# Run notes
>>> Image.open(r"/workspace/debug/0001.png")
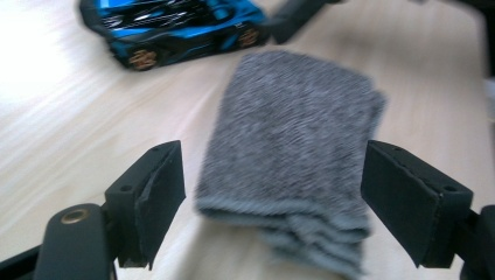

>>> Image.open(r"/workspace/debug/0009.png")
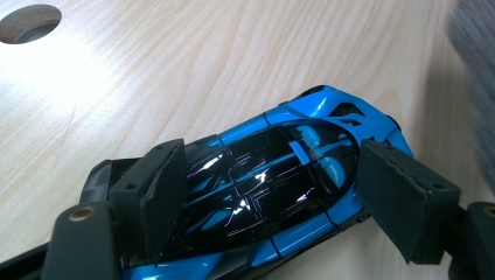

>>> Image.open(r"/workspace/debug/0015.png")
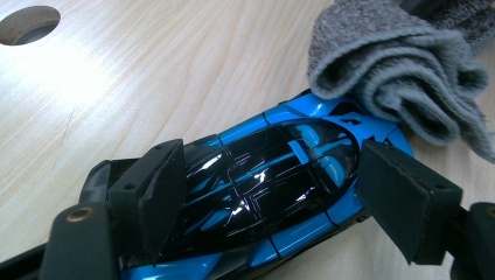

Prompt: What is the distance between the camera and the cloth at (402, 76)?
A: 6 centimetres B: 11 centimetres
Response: B: 11 centimetres

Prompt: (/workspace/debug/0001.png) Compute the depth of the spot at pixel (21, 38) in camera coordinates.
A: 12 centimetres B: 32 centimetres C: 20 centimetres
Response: C: 20 centimetres

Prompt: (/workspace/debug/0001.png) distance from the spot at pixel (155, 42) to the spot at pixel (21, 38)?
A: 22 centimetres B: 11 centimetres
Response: B: 11 centimetres

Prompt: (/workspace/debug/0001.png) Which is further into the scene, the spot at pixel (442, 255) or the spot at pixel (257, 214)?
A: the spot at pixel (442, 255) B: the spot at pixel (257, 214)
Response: B: the spot at pixel (257, 214)

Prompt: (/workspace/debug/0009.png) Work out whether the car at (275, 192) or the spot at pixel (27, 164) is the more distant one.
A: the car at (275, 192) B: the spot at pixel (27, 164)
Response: B: the spot at pixel (27, 164)

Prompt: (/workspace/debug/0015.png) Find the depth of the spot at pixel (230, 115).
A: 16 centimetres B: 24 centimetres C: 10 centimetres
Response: A: 16 centimetres

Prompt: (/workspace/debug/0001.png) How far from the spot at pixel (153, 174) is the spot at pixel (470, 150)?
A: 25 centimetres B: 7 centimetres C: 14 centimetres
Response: A: 25 centimetres

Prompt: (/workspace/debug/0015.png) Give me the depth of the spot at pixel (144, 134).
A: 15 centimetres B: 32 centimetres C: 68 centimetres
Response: A: 15 centimetres

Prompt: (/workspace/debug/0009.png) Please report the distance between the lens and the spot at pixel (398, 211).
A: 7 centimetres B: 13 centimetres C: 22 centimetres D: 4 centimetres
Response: A: 7 centimetres

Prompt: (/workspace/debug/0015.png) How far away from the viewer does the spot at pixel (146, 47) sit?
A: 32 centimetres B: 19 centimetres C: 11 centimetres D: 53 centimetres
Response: B: 19 centimetres

